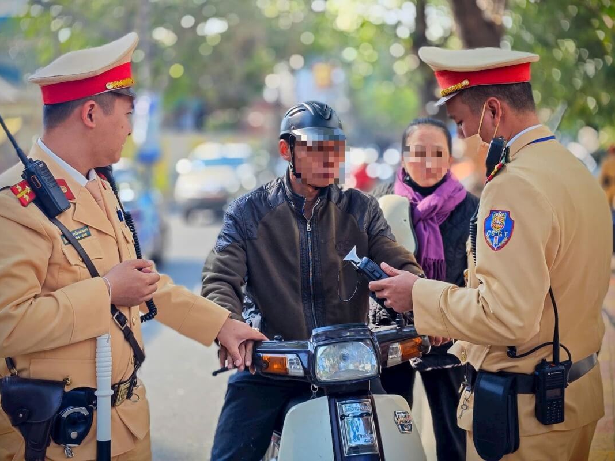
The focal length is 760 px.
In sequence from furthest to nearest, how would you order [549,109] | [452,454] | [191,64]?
[191,64]
[549,109]
[452,454]

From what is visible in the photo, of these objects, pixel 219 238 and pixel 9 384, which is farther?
pixel 219 238

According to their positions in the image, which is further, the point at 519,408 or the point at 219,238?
the point at 219,238

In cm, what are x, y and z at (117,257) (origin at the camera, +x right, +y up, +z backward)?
(-73, -10, -293)

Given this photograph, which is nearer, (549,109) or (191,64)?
(549,109)

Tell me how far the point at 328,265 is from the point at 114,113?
3.60ft

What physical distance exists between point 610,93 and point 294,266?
9652mm

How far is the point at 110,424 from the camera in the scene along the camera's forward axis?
2.72m

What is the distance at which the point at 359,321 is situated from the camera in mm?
3445

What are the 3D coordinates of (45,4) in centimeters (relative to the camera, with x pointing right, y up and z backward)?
(-657, 568, -1908)

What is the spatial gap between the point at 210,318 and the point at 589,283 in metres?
1.46

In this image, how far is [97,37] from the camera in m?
25.7

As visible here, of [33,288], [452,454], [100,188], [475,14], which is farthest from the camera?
[475,14]

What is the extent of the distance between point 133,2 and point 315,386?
28.3m

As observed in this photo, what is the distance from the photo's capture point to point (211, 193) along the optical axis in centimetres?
2502

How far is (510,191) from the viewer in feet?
8.53

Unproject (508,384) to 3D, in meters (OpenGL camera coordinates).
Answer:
(0.72, -0.55, -2.74)

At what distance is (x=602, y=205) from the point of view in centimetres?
280

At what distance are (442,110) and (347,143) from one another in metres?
9.98

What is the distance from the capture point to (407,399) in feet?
13.7

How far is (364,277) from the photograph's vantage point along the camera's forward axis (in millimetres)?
3251

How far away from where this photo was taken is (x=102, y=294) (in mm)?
2651

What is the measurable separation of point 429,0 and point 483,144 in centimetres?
1289
